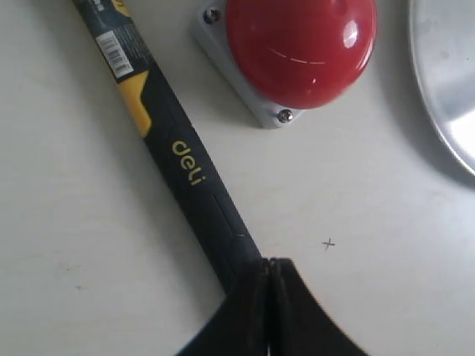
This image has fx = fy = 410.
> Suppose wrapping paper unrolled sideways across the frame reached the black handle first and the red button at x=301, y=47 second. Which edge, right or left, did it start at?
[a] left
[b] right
a
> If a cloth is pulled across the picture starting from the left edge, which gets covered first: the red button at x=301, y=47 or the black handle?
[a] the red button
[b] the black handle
b
